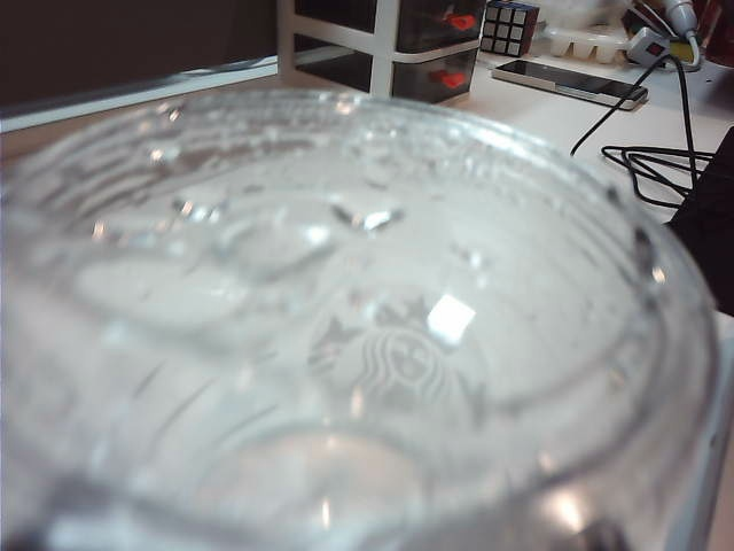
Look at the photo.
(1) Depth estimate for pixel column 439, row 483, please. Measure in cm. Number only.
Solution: 18.1
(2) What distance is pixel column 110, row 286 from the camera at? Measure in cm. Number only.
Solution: 25.3
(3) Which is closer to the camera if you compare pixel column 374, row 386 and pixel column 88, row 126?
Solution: pixel column 374, row 386
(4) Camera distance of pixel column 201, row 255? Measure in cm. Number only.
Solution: 28.0
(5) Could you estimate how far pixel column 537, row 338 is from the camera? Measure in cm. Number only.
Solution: 25.1
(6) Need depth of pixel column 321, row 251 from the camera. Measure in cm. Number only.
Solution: 29.1
